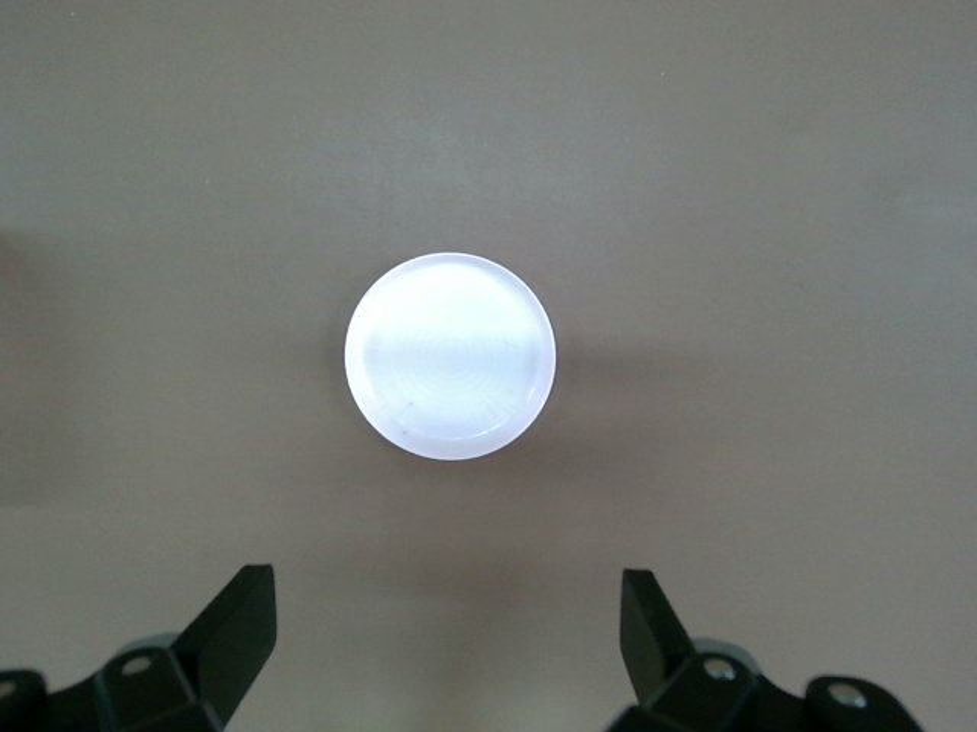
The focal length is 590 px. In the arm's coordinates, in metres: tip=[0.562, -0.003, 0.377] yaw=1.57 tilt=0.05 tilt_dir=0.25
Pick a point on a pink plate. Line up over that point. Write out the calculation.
Pink plate: at (449, 354)
Where the gripper would land: (471, 367)
Gap right in the image ≈ -0.019 m
Gap up in the image ≈ 0.013 m
Image right, in the arm's axes = (cos(yaw), sin(yaw)) = (cos(1.57), sin(1.57)) = (0.001, 1.000)
Image up, in the arm's axes = (-sin(yaw), cos(yaw)) = (-1.000, 0.001)
Move = gap right × image right + gap up × image up = -0.019 × (0.001, 1.000) + 0.013 × (-1.000, 0.001) = (-0.013, -0.019) m
Target = tip + move = (0.562, -0.003) + (-0.013, -0.019) = (0.549, -0.022) m
Distance to move = √((-0.013)² + (-0.019)²) = 0.023 m
Lined up before moving (within 0.02 m)? 0.023 ≥ 0.02, so no
